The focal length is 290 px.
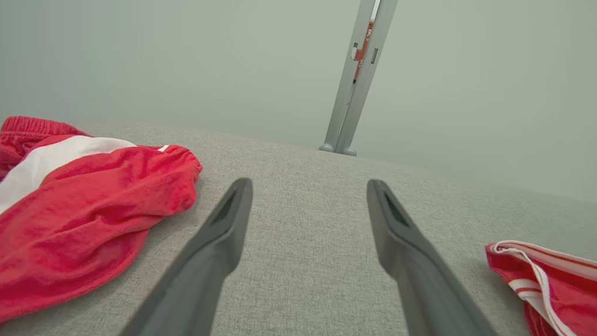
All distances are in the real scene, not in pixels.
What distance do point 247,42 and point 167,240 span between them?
53.8cm

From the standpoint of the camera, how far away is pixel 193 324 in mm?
62

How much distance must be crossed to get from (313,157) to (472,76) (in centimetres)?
53.1

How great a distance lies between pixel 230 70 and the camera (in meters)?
0.679

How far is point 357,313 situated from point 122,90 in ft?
2.418

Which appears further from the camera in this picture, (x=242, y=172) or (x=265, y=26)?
(x=265, y=26)

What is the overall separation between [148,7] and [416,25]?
58.3 centimetres

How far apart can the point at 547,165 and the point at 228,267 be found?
3.467 feet

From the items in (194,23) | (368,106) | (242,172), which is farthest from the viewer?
(368,106)

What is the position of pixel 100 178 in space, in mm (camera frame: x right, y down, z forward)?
(-150, 8, 216)

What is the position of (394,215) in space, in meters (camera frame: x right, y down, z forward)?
(0.029, 0.015, 0.087)

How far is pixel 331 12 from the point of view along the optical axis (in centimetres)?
62.5

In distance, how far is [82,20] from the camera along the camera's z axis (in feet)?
2.017

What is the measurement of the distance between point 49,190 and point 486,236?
0.410m

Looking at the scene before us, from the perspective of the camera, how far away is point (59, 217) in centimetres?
19.1

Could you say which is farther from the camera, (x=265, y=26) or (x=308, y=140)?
(x=308, y=140)

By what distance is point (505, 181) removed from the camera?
84.1cm

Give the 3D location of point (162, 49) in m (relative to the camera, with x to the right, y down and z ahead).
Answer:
(-0.308, -0.267, 0.652)

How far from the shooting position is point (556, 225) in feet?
1.245

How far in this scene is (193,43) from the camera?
64.8 cm

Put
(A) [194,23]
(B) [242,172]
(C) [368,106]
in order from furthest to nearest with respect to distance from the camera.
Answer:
1. (C) [368,106]
2. (A) [194,23]
3. (B) [242,172]

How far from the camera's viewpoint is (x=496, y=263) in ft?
0.825
